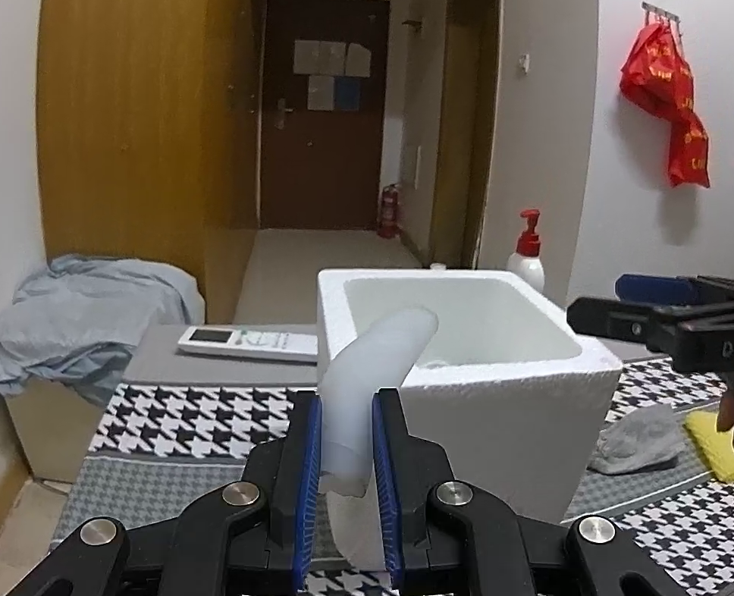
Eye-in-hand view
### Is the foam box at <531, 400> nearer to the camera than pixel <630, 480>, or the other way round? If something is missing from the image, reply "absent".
the foam box at <531, 400>

